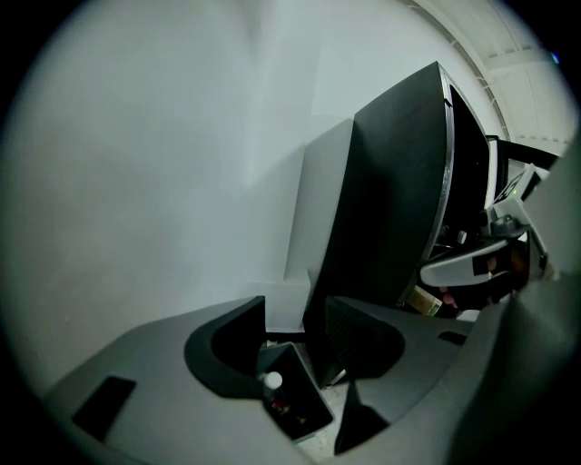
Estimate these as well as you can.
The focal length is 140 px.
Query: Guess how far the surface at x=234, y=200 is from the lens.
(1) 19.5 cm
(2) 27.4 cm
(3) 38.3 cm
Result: (3) 38.3 cm
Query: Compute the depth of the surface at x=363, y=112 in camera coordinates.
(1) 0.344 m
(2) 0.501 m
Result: (1) 0.344 m
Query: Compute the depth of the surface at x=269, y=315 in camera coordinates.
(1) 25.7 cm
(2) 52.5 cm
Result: (2) 52.5 cm
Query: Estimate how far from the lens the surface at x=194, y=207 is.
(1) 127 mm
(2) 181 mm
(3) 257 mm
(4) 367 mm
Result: (4) 367 mm
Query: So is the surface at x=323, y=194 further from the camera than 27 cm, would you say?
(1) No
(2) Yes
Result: (2) Yes
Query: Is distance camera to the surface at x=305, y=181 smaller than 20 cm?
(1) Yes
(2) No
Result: (2) No
